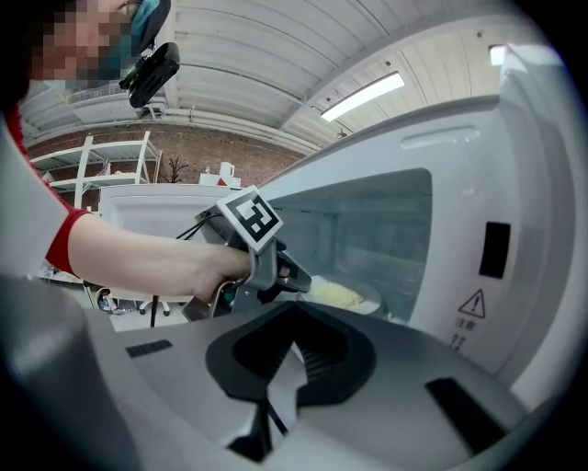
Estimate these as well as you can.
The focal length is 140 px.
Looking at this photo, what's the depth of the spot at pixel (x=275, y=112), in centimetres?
Looks like 187.2 centimetres.
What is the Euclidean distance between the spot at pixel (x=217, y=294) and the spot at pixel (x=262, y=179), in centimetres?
It's about 249.3 centimetres.
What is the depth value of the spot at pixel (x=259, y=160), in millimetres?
2277 millimetres.
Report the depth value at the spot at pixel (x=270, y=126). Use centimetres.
The depth is 224.5 centimetres.
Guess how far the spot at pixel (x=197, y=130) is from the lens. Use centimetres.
That's 164.0 centimetres.
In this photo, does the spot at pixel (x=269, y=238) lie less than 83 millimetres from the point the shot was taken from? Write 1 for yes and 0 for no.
0
